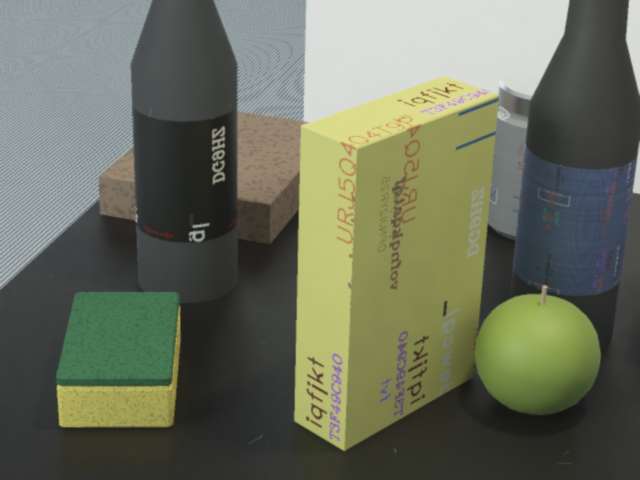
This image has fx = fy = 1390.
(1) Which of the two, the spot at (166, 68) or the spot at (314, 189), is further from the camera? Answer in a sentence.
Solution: The spot at (166, 68), it's more distant.
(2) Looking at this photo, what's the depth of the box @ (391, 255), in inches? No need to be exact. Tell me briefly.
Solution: Somewhere near 26 in.
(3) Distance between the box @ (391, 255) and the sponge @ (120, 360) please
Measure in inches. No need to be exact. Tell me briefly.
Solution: Close to 6 in.
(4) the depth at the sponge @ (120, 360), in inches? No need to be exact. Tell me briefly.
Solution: 28 in or so.
